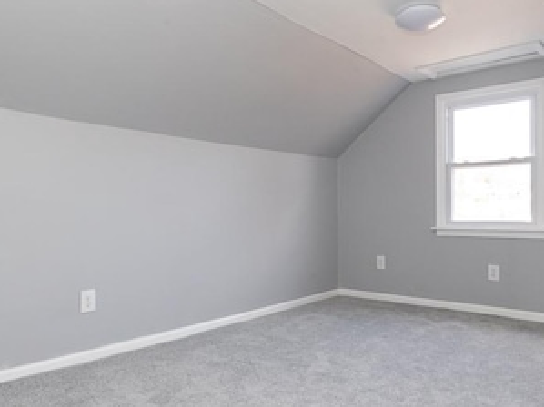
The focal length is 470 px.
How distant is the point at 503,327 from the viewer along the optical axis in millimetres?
3225

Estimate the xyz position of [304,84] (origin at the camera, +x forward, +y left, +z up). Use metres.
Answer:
(3.47, -0.26, 0.88)

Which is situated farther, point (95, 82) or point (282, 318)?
point (282, 318)

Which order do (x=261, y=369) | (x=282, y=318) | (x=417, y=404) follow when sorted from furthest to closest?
(x=282, y=318), (x=261, y=369), (x=417, y=404)

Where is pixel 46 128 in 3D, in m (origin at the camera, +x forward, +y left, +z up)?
(2.70, 1.22, 0.41)

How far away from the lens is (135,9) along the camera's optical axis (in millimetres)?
2334

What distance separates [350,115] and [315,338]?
2.02m

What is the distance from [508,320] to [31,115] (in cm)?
350

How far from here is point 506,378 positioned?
2.30 m

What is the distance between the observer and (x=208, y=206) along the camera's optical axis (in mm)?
3517

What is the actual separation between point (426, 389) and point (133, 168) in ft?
7.13

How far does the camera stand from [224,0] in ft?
8.16

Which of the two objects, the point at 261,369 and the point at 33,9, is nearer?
the point at 33,9

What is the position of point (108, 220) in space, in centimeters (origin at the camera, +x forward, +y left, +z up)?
(294, 98, -11)

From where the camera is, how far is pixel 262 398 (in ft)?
7.09

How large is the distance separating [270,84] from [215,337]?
5.90ft

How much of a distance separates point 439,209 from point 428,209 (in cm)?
10

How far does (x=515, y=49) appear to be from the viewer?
3.26 metres

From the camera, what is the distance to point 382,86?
398 cm

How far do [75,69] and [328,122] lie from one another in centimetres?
217

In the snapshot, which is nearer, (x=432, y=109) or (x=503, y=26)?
(x=503, y=26)

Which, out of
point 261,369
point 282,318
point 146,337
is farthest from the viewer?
point 282,318

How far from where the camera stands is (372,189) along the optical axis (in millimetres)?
4450
